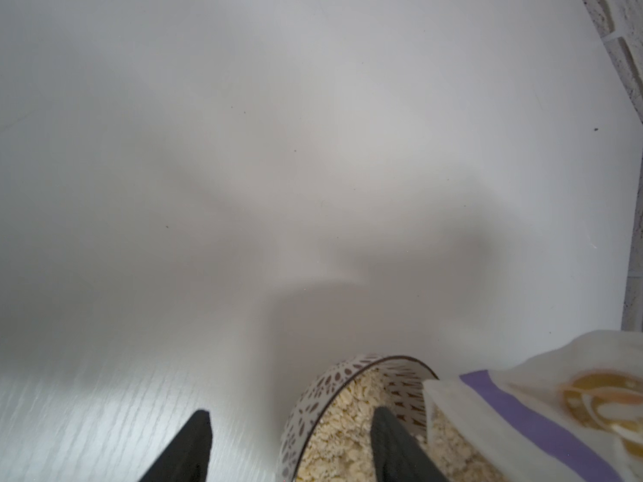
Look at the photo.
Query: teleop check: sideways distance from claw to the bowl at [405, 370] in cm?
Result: 6.2 cm to the right
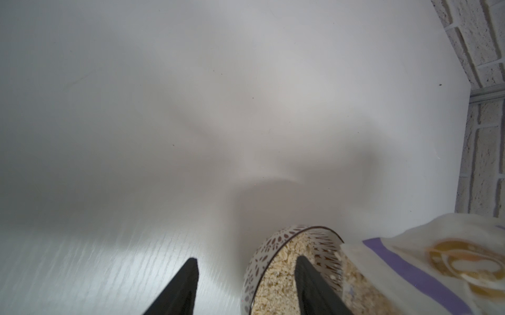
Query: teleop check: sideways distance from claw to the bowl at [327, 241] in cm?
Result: 7.3 cm to the right
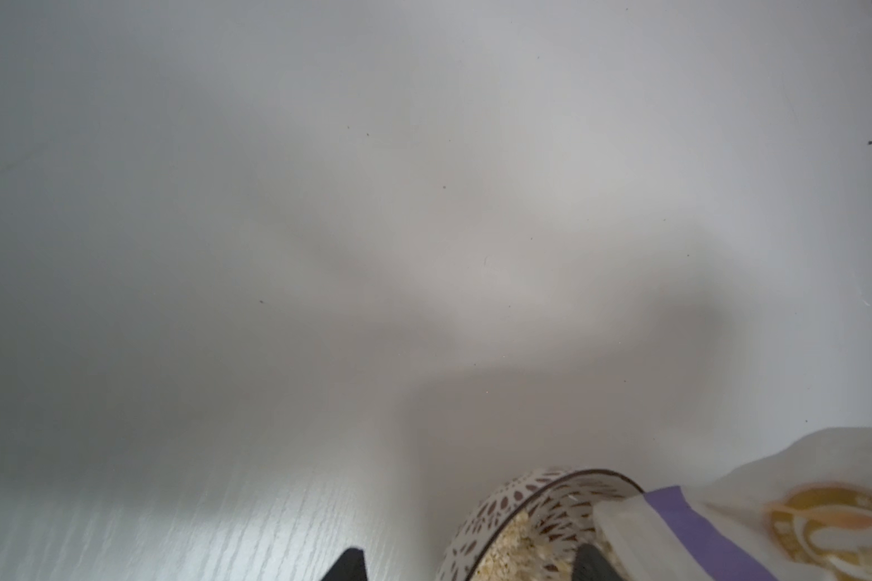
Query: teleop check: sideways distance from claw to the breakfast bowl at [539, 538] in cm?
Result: 2.7 cm to the right
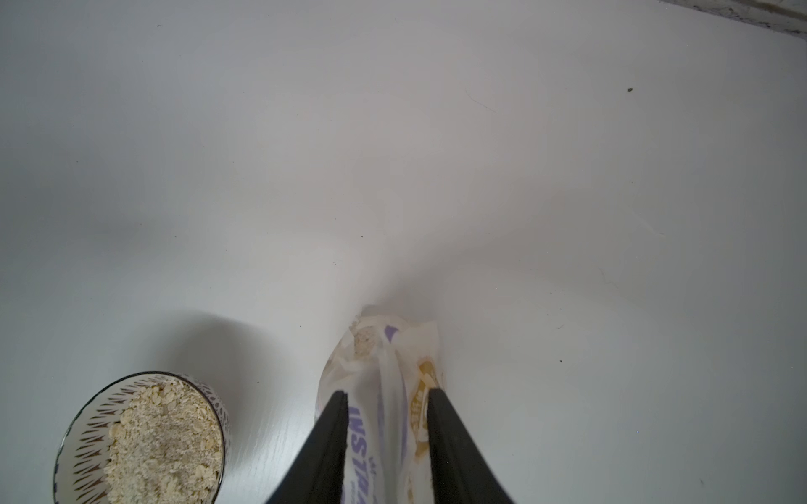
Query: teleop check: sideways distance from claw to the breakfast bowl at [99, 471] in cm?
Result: 22.1 cm to the left
